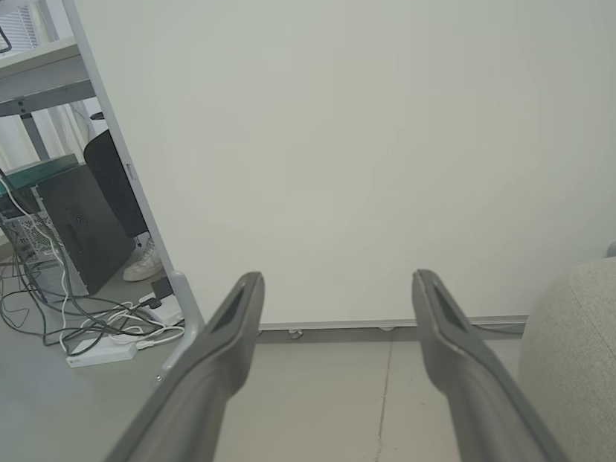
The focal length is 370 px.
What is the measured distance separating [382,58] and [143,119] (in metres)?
0.465

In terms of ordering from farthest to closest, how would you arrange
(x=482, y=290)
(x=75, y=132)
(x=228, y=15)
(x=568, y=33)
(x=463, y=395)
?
1. (x=75, y=132)
2. (x=482, y=290)
3. (x=228, y=15)
4. (x=568, y=33)
5. (x=463, y=395)

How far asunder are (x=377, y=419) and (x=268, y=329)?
1.093 ft

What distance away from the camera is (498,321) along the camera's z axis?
2.448 ft

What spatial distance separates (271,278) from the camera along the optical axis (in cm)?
81.6

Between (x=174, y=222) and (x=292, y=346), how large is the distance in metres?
0.400

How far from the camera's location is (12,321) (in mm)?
1365

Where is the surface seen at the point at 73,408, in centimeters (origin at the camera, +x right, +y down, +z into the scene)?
(-53.0, 40.0, 85.5)

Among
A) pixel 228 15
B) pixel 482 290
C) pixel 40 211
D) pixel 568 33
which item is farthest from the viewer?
pixel 40 211

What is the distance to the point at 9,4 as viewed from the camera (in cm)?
95.0

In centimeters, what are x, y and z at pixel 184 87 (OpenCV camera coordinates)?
(-22.6, -26.2, 67.2)

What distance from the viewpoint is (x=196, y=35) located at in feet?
2.057

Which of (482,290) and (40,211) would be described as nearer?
(482,290)

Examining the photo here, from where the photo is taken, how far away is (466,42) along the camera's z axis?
0.541 m

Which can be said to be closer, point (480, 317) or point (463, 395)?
point (463, 395)

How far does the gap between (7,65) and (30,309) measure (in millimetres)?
958

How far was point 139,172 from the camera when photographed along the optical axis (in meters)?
0.771

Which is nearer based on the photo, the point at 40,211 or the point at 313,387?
the point at 313,387

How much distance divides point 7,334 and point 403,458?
53.31 inches

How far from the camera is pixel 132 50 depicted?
66.3cm

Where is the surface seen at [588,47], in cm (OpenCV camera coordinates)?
(42.2, -27.7, 50.6)

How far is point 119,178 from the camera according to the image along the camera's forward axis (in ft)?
4.268

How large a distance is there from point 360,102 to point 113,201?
1103mm
